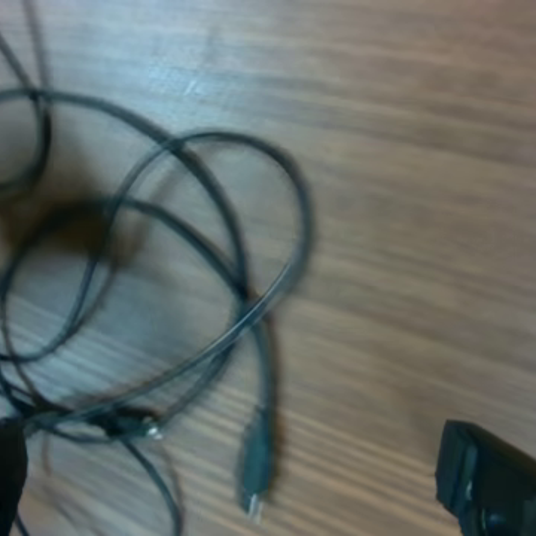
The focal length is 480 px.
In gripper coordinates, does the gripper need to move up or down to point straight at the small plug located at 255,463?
Down
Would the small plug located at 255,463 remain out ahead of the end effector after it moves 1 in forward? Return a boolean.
True
